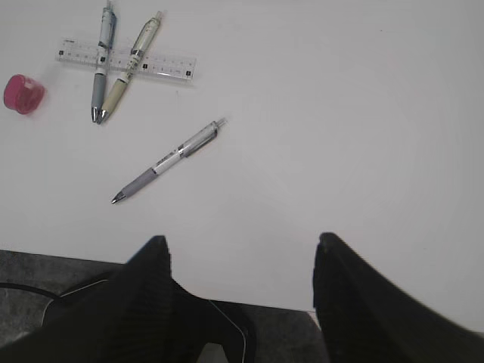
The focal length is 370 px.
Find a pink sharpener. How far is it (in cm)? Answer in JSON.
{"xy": [23, 93], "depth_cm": 40.5}
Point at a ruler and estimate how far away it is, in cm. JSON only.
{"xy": [170, 67], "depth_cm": 41.7}
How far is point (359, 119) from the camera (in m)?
0.401
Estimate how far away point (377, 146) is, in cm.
39.4
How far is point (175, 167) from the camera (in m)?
0.403
